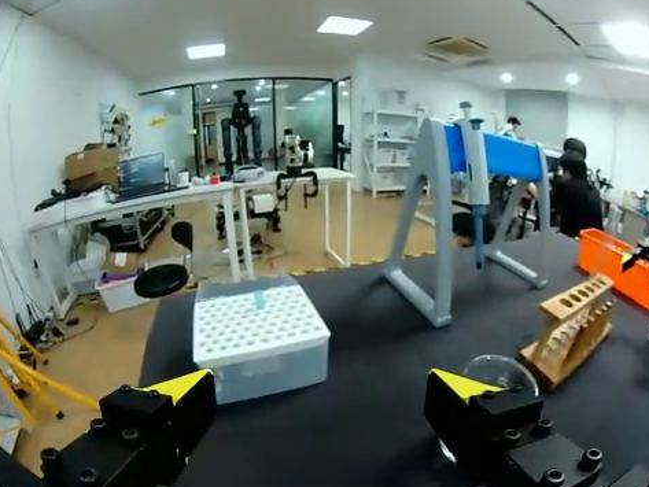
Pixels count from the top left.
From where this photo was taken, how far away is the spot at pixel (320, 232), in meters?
Its depth is about 3.07 m.

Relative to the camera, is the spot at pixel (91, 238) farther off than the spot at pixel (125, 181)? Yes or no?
yes

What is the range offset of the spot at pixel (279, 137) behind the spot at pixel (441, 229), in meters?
5.11 m, approximately.

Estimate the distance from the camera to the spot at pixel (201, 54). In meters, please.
Its depth is about 3.64 m.

